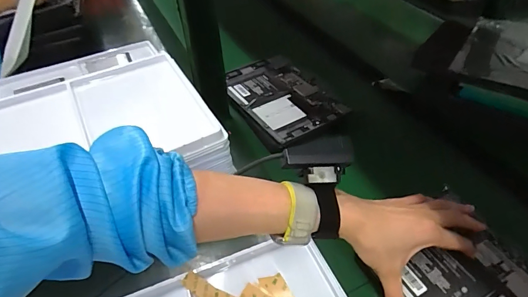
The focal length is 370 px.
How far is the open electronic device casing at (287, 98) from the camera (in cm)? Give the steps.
Edge pixels: (246, 65), (310, 140)
Actual size ≈ 18.5 cm
Size in the image = √((310 − 246)² + (140 − 65)²) = 99 px
Distance from the camera = focal length × actual size / size in the image = 370 × 18.5 / 99 = 69.1 cm
